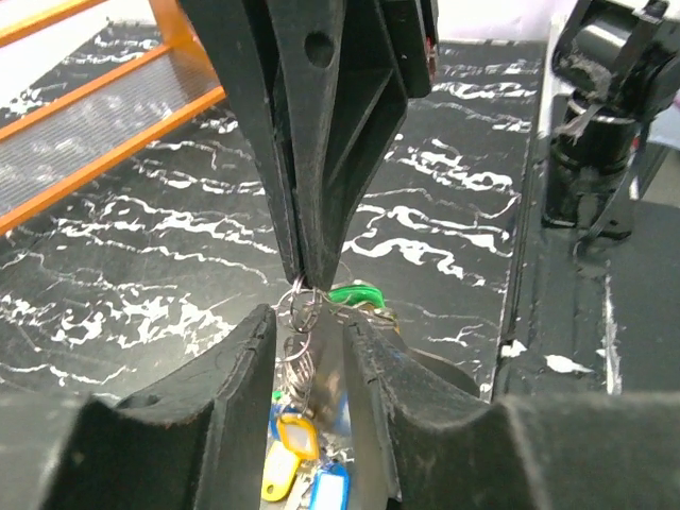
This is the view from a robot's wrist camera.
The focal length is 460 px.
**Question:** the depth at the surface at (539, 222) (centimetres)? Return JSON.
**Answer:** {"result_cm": 41.4}

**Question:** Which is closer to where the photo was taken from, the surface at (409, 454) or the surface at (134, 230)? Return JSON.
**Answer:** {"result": "surface at (409, 454)"}

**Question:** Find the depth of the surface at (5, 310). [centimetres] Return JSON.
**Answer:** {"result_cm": 39.3}

